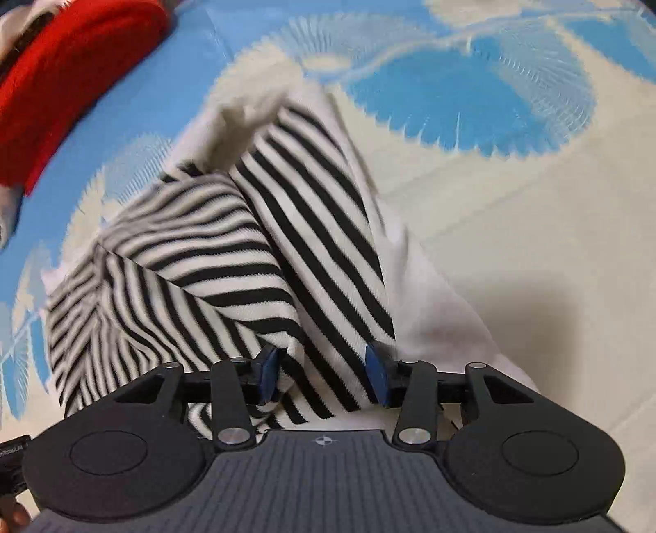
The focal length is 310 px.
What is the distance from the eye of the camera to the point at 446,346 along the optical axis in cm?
14.7

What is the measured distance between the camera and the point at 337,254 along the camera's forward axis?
0.200 m

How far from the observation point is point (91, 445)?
0.144 feet

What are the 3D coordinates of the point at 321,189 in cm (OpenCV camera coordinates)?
(-0.3, -6.7, 21.2)

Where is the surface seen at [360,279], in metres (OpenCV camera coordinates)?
(0.022, -0.002, 0.192)

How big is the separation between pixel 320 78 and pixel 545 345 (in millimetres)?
296

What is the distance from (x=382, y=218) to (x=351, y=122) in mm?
97

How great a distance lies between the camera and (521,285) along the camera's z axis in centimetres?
16.6

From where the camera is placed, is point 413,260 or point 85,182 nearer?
point 413,260

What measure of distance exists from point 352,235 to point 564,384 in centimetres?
17.5

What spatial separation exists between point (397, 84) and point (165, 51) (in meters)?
0.492

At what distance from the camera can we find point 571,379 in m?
0.142

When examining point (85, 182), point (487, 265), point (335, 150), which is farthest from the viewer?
point (85, 182)

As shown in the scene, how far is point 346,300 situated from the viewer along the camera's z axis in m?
0.193

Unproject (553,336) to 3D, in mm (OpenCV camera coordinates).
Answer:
(145, 35, 152)

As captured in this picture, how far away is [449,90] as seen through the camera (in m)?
0.207

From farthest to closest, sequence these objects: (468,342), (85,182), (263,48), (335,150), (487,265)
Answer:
(85,182)
(263,48)
(335,150)
(487,265)
(468,342)

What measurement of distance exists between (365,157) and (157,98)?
1.190ft

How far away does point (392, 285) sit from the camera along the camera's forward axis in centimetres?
17.9

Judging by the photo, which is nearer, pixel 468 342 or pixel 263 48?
pixel 468 342

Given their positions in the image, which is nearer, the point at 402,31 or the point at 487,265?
the point at 487,265

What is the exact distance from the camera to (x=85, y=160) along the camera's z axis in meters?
0.397

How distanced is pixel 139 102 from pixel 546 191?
1.830ft
